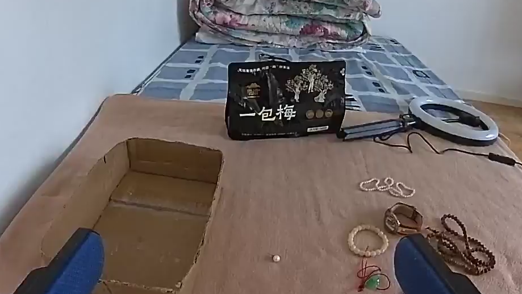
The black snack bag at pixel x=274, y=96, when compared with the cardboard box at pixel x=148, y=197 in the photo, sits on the right.
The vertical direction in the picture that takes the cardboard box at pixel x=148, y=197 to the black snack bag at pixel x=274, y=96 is up.
